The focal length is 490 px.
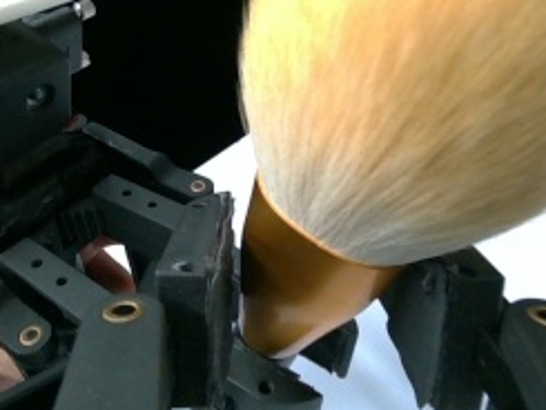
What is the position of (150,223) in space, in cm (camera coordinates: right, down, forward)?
(-3.7, 0.6, 14.6)

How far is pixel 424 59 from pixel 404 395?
0.201 meters

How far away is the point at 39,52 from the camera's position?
13.7 cm

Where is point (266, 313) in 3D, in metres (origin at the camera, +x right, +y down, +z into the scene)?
(-0.001, 0.021, 0.094)

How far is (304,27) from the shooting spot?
0.176 feet

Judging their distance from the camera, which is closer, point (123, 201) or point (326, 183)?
point (326, 183)

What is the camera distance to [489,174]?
55 mm

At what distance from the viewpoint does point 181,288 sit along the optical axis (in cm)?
6.7

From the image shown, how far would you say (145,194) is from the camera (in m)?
0.151

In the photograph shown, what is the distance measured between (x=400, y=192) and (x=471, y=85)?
1.5cm

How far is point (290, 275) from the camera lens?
0.263 feet

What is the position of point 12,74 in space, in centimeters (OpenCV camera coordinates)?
(-7.2, -3.6, 13.0)

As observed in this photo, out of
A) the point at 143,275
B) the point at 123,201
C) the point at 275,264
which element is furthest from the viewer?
the point at 143,275

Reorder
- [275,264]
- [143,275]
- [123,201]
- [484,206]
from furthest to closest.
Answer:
[143,275], [123,201], [275,264], [484,206]

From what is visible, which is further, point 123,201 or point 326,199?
point 123,201

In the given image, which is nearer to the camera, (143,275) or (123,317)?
(123,317)

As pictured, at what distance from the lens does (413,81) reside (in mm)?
50

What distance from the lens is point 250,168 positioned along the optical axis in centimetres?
46.2

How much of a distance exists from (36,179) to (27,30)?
1.76 inches

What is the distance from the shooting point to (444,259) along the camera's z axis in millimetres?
74

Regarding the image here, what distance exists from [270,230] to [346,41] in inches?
1.36

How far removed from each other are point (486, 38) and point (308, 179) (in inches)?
1.05

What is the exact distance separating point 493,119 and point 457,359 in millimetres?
40
